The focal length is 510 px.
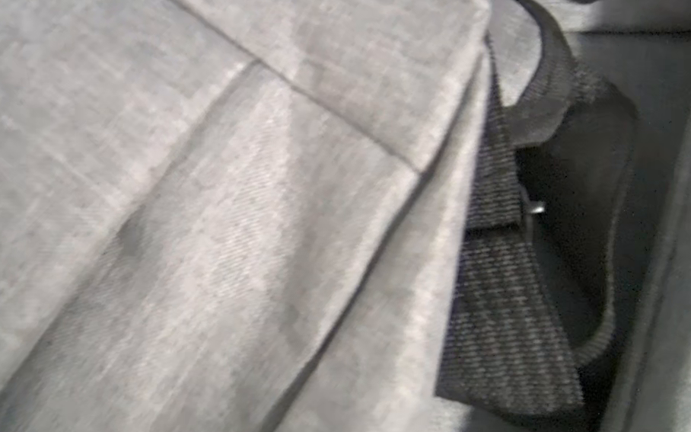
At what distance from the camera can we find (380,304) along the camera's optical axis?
0.360 feet

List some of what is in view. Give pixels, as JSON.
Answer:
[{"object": "black webbing strap", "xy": [511, 323]}]

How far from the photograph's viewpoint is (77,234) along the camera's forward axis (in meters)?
0.095

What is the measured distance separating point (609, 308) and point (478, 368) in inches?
1.36

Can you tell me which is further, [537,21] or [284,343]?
[537,21]

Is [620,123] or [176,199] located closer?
[176,199]

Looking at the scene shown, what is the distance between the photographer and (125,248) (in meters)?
0.102

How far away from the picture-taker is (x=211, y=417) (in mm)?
108

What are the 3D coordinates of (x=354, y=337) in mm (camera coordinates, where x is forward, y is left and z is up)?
(109, -1, -24)

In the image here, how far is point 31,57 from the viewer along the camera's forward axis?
0.333 ft

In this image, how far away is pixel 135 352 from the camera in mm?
101

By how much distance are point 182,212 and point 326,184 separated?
0.031 metres

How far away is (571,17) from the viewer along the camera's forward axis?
181 mm

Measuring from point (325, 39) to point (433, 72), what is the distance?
23mm

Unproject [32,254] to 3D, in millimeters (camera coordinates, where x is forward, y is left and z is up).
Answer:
(93, 64, -7)

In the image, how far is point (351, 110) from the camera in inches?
4.46

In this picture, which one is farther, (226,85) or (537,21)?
(537,21)
